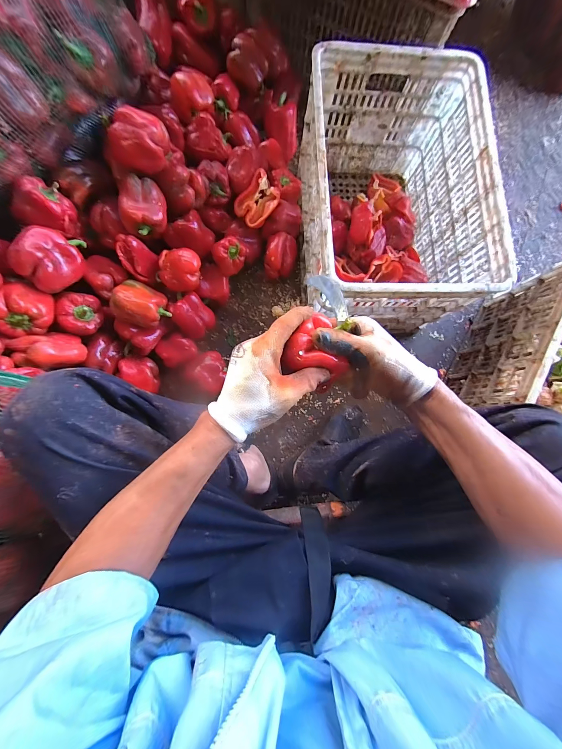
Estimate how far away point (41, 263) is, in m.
0.513
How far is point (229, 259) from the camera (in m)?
0.641
